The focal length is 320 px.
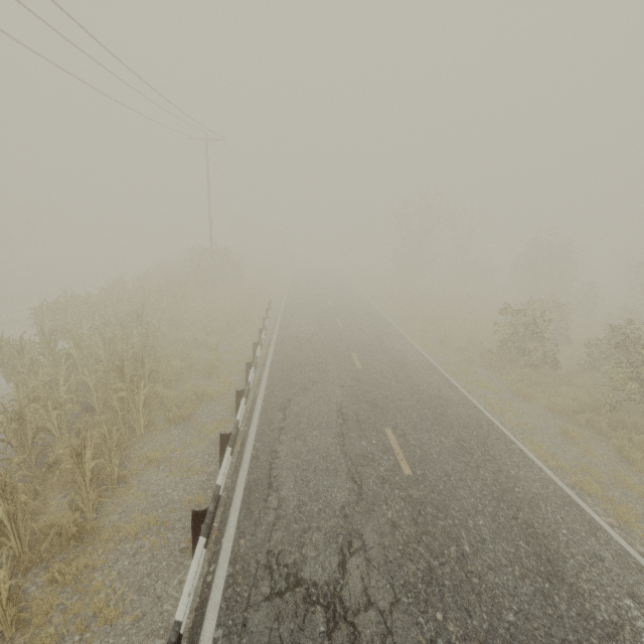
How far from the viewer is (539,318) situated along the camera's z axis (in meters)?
14.6

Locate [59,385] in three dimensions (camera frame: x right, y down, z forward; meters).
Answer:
(-6.75, 1.64, 8.29)

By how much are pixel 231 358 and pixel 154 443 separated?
5714 millimetres

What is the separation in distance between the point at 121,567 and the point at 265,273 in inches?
1308

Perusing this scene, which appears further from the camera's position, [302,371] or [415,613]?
[302,371]

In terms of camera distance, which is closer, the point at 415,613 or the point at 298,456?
the point at 415,613

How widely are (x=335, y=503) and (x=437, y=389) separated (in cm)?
668

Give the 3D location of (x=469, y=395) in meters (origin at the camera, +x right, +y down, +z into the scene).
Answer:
(5.25, 2.64, 11.48)

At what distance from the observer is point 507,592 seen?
488cm

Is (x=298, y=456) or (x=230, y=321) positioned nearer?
(x=298, y=456)

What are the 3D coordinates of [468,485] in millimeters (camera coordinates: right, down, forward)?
(3183, 3555, 7000)

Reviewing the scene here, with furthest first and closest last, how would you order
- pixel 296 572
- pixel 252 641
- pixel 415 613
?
pixel 296 572
pixel 415 613
pixel 252 641

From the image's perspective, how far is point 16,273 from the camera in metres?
30.0

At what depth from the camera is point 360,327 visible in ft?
61.3

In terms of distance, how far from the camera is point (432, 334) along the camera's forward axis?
63.8 ft

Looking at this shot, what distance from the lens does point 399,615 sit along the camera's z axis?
4.46 m

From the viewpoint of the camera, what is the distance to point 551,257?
33.6m

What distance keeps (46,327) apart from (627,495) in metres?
19.7

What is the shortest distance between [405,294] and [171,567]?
30.8m

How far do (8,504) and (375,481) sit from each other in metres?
6.25

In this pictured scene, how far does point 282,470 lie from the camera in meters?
7.09

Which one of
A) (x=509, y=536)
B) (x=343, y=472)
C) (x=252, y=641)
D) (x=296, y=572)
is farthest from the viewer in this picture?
(x=343, y=472)

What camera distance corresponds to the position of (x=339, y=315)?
2108 centimetres
